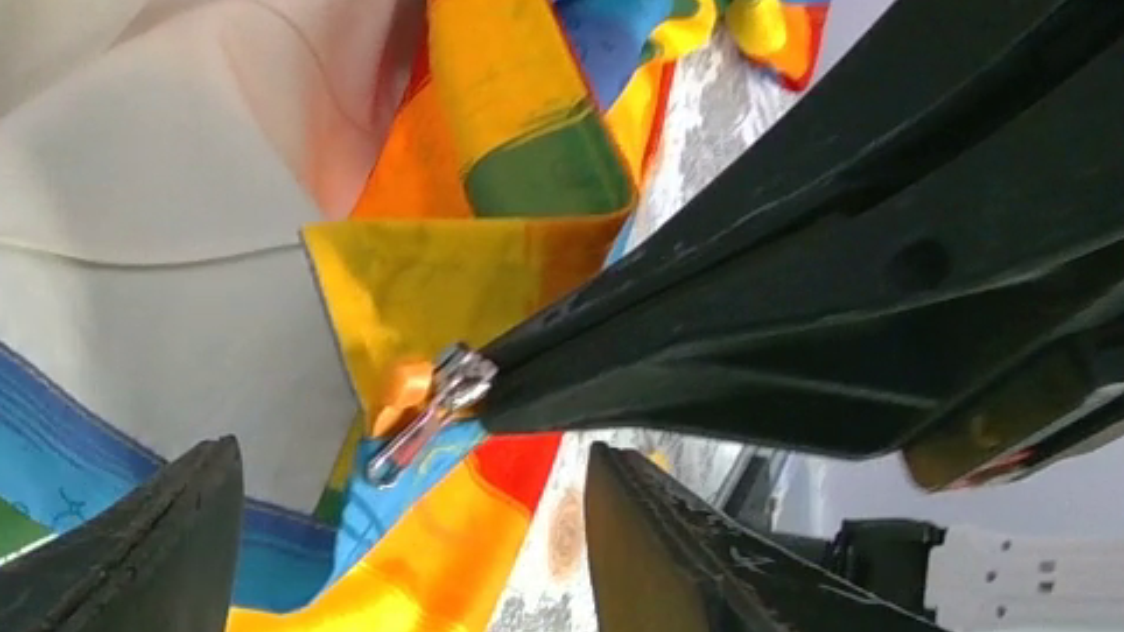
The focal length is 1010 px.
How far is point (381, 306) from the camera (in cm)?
17.6
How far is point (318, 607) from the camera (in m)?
0.284
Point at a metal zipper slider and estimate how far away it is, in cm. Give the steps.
Location: (462, 378)
Edges: (388, 485), (478, 352)
Apparent span = sqrt((478 - 388)^2 + (485 - 352)^2) = 161 px
Physical span: about 2.7 cm
Depth = focal length * physical span / apparent span = 1010 * 2.7 / 161 = 16.9 cm
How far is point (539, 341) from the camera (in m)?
0.173
